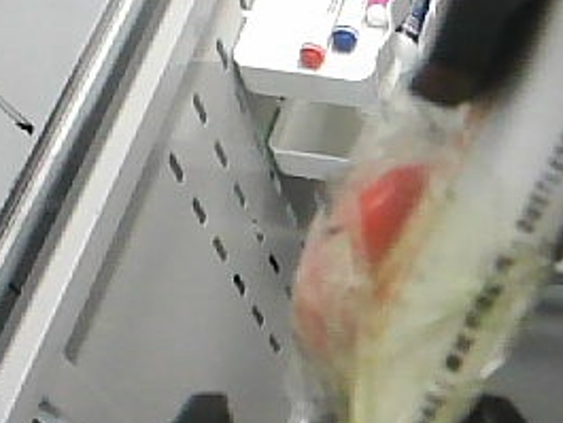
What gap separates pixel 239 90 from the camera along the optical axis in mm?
619

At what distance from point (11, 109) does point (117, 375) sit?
0.165 meters

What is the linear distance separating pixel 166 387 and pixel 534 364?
2.399ft

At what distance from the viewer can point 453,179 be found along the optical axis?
0.102m

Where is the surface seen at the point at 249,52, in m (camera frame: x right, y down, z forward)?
(-0.019, -0.093, 0.609)

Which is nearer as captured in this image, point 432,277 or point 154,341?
point 432,277

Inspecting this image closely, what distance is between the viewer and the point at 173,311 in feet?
1.862

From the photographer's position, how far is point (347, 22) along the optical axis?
2.028 feet

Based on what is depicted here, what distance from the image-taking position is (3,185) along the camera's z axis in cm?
40.5

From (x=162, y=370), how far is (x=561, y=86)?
0.486 metres

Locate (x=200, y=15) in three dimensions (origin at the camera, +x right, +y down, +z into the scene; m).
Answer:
(-0.042, -0.101, 0.543)

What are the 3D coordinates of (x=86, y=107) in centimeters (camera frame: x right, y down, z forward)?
(-8.2, -4.4, 44.7)

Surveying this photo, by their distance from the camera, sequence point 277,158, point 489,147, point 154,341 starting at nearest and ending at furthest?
1. point 489,147
2. point 154,341
3. point 277,158

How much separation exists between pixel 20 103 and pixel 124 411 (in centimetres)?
18.1

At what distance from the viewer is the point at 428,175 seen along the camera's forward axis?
4.16 inches

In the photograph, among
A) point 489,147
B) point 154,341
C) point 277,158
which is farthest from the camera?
point 277,158

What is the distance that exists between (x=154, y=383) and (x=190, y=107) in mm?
146

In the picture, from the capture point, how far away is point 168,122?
0.539 m

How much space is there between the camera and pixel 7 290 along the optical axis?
418 mm

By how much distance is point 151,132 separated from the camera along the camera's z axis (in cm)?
50.4

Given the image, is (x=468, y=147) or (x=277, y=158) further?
(x=277, y=158)

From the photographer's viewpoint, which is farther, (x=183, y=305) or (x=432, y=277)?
(x=183, y=305)
